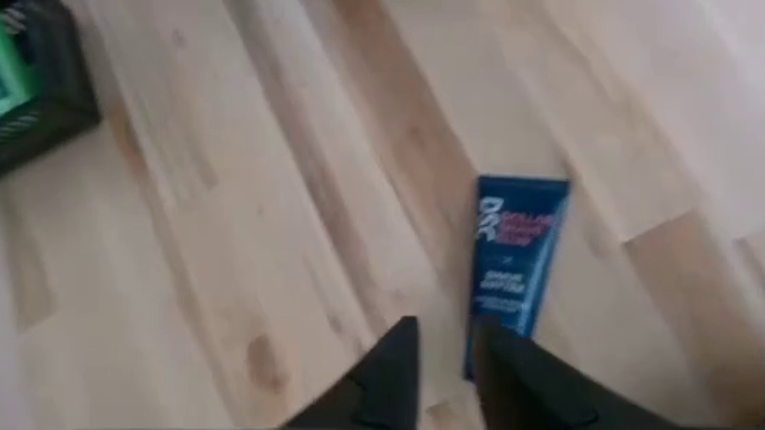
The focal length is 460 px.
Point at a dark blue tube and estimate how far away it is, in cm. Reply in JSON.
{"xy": [522, 204], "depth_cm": 22.3}
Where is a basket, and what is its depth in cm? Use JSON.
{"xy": [58, 114], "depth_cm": 26.9}
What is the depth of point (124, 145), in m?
0.291
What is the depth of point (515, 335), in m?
0.093
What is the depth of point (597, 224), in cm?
22.4
